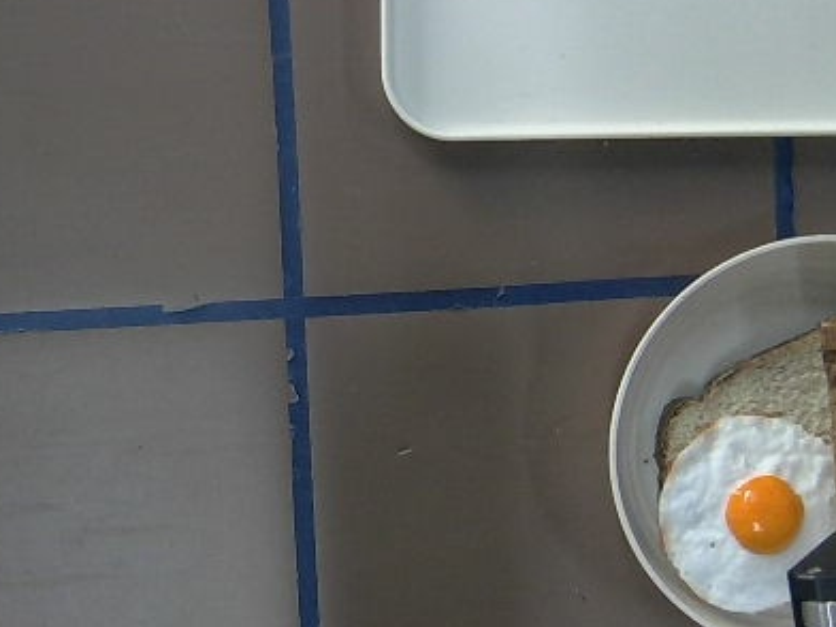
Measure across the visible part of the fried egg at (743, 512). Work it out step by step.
True size ≈ 8.9 cm
Endpoints: (692, 585), (803, 429)
Apparent size = sqrt((803 - 692)^2 + (585 - 429)^2) = 191 px
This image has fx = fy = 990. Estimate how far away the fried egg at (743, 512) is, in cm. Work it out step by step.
Distance = focal length * true size / apparent size = 990 * 8.9 / 191 = 46.1 cm
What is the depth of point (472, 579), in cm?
49.2
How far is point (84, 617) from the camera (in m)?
0.494
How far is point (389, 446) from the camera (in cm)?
48.9
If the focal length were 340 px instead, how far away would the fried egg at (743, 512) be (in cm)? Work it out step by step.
Distance = focal length * true size / apparent size = 340 * 8.9 / 191 = 15.8 cm
